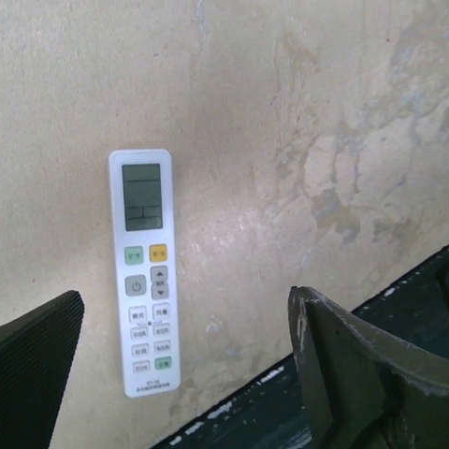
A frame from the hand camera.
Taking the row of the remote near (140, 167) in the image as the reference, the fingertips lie below it.
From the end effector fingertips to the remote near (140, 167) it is 10.0 centimeters.
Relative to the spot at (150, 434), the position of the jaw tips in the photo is higher.
